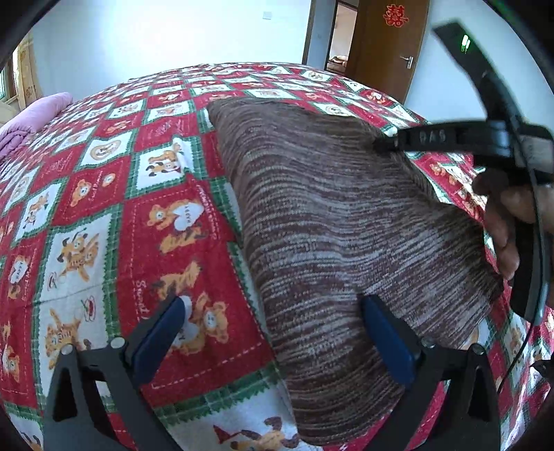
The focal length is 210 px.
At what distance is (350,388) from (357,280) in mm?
56

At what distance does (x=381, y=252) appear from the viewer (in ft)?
0.381

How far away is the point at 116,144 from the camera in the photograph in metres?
0.223

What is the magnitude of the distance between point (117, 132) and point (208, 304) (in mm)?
328

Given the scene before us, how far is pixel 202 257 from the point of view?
0.424 ft

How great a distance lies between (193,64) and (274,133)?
1958mm

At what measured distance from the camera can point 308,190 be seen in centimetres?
11.8

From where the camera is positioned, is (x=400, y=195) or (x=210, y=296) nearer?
(x=210, y=296)

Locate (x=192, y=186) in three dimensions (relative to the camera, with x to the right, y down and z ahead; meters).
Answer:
(-0.069, -0.044, 0.174)

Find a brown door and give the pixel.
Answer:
(384, 45)

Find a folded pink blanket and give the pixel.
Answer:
[31,118]

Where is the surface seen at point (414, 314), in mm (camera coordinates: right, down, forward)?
(85, 46, 97)

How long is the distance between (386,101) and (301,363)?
697 millimetres

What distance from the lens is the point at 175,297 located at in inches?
3.83

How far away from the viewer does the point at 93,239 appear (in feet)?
0.423

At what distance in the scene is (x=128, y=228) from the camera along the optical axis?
14.0 centimetres

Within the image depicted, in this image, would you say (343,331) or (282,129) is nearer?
(343,331)

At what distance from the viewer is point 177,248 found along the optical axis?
13.3cm

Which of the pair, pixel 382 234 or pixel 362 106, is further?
pixel 362 106
